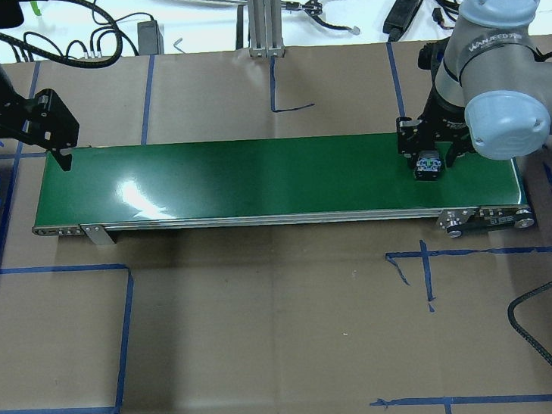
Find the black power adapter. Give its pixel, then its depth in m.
(151, 39), 1.208 m
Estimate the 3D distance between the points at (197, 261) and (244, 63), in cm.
44.2
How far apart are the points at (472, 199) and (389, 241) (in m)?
0.145
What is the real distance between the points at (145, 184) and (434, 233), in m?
0.490
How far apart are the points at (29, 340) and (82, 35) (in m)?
0.755
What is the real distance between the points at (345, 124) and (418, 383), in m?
0.491
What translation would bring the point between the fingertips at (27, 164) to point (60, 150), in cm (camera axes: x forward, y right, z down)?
-3.4, 5.0, -0.9
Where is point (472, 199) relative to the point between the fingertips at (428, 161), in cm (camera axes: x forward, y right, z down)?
-2.6, 6.1, 6.5
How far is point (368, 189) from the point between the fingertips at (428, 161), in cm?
10.9
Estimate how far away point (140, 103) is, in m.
1.041
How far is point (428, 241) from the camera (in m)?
0.884
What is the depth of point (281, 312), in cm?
84.4
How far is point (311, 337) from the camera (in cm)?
82.8
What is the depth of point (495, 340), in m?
0.810
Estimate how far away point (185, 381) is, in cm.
80.7
